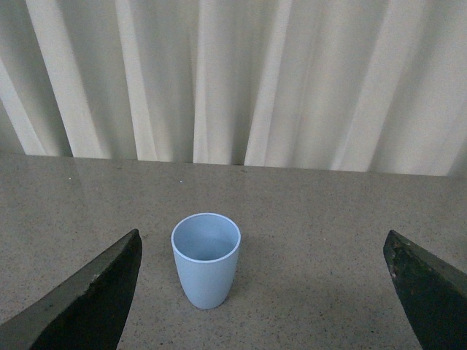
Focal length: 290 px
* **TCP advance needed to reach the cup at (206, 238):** 21.7 centimeters
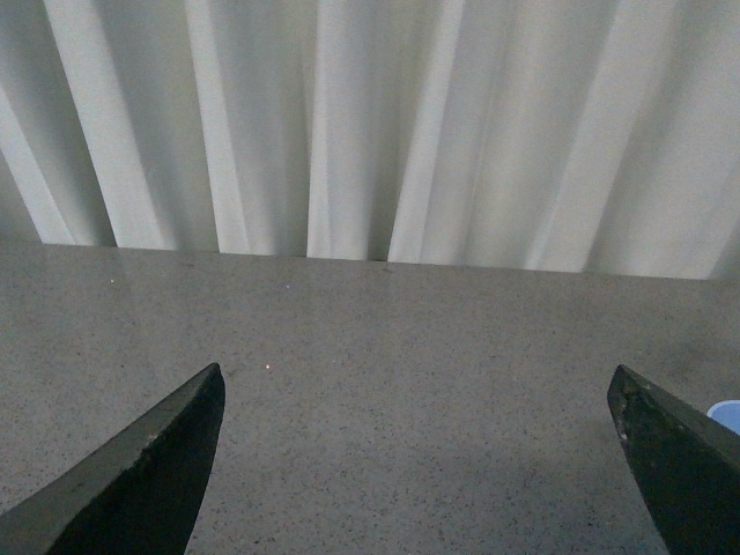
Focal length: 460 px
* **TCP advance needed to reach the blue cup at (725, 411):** 15.8 centimeters
